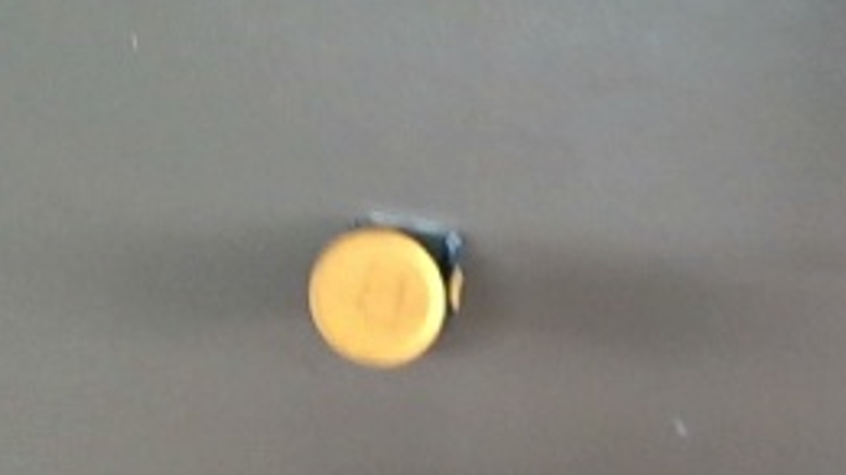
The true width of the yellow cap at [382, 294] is 1.5 inches.
